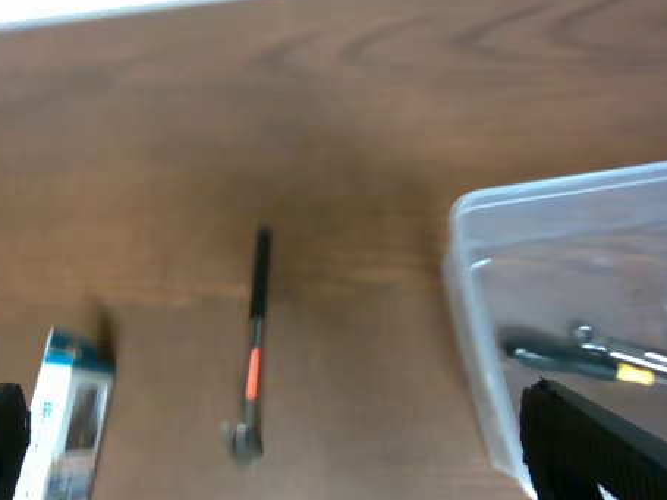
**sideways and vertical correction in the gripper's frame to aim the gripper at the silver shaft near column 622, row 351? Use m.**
The in-plane displacement from the gripper axis to the silver shaft near column 622, row 351 amounts to 0.249 metres to the right and 0.158 metres down.

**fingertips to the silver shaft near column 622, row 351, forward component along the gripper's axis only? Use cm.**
20.7 centimetres ahead.

